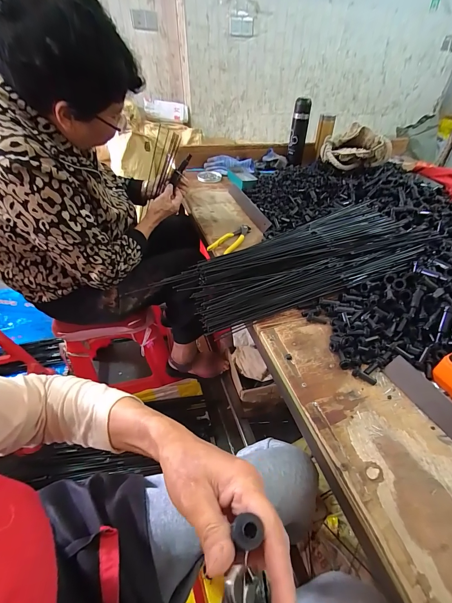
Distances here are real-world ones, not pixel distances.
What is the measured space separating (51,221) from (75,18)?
0.327 m

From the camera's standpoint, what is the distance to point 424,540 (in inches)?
10.55

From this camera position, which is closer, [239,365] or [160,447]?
[160,447]

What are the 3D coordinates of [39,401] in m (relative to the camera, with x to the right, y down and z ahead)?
(-0.217, 0.123, 0.335)

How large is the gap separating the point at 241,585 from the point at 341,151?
1.215m

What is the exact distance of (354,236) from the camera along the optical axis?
0.672 m

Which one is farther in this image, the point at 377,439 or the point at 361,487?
the point at 377,439

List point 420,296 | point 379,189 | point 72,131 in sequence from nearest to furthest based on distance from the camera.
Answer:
1. point 420,296
2. point 72,131
3. point 379,189

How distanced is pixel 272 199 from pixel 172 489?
873 millimetres

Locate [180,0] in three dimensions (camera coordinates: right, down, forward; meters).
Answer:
(-0.267, -1.914, 2.042)

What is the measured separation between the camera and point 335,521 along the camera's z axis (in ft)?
2.688

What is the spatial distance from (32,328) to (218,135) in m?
2.153

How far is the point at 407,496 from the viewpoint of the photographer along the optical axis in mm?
300

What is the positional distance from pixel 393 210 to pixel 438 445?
25.70 inches

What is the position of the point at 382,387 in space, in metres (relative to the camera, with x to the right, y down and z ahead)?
(0.254, 0.142, 0.415)

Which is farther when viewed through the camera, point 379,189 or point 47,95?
point 379,189

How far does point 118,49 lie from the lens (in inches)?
21.43

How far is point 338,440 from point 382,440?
6.4cm

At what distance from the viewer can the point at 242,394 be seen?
996mm

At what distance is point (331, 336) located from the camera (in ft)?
1.609

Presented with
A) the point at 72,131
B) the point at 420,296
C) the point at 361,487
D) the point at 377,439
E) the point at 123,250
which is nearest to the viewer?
the point at 361,487

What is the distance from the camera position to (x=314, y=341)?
494 millimetres

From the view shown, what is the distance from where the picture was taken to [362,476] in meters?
0.318
